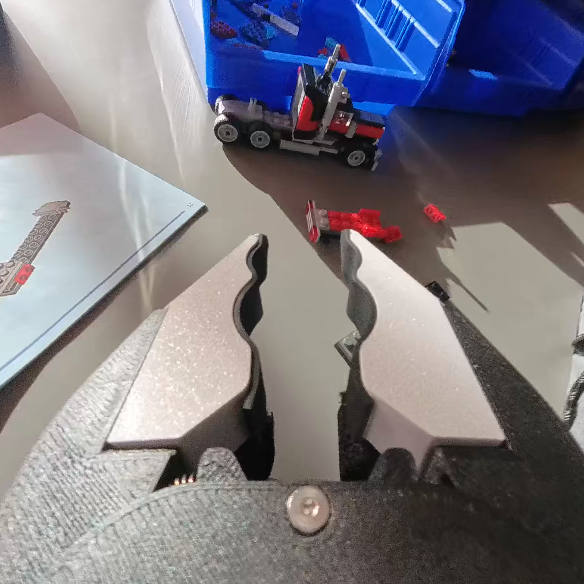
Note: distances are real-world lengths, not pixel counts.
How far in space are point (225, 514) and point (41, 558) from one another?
0.026m

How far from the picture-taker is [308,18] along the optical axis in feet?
1.440

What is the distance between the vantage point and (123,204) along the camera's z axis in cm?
21.0

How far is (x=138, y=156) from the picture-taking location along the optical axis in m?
0.234

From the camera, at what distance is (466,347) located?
0.081m

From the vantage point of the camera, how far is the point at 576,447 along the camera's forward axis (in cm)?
6.1

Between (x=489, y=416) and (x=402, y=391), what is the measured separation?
0.017 meters

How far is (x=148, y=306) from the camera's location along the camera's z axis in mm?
181

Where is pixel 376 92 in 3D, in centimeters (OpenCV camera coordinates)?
(7.8, -18.2, 30.1)

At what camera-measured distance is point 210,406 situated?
0.233 feet

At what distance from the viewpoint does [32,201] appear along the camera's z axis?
0.640ft

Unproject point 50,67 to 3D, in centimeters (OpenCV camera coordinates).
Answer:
(-18.0, -17.0, 26.1)

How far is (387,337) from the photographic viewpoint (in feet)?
0.277

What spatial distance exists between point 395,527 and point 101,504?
4.5 cm

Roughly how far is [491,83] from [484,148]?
6.8cm

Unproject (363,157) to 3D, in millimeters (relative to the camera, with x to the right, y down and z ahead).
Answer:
(60, -114, 281)
